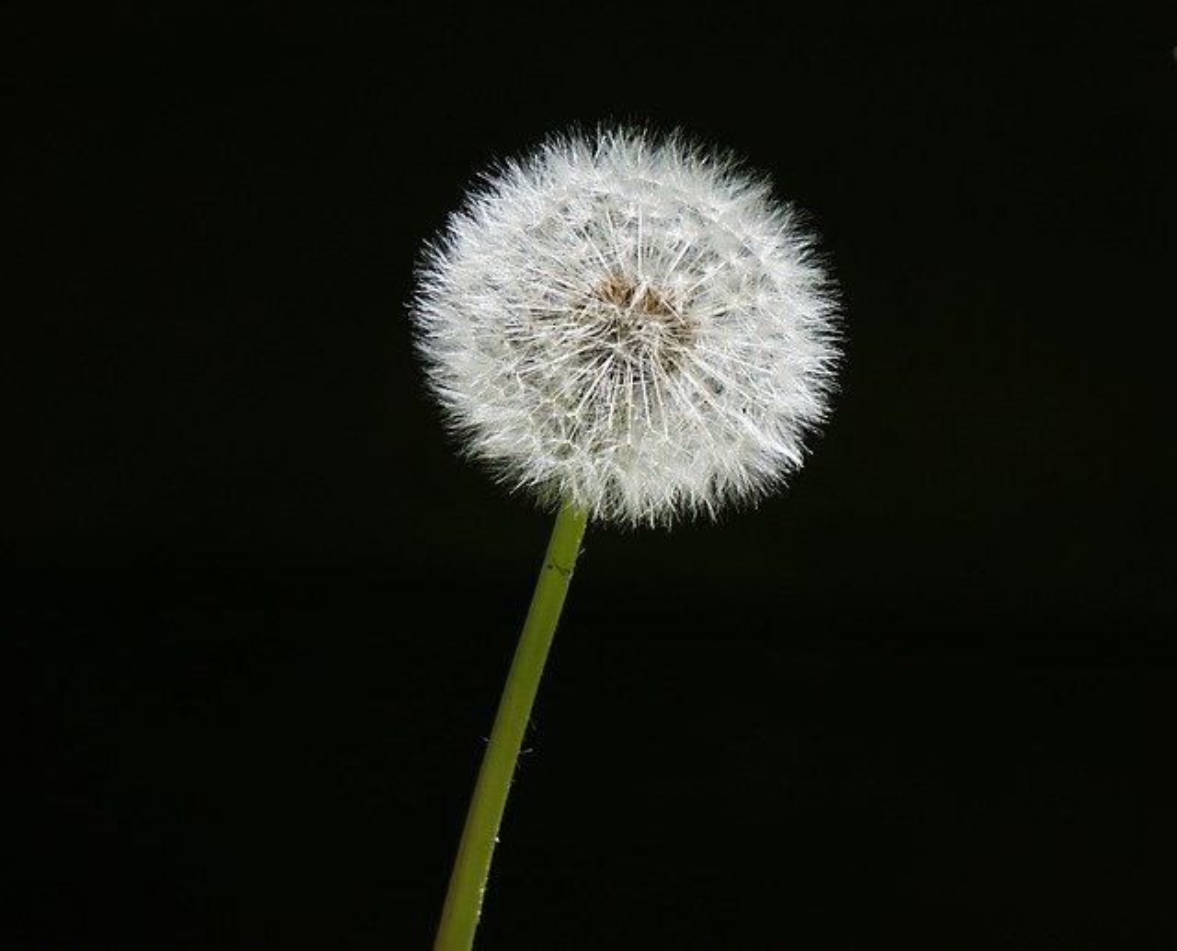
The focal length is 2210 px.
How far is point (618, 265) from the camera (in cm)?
24.8
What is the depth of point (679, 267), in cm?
25.0
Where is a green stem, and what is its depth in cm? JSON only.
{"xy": [508, 734], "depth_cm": 22.1}
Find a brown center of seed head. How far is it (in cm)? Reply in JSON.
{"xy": [639, 322], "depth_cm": 24.3}
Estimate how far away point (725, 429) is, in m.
0.249
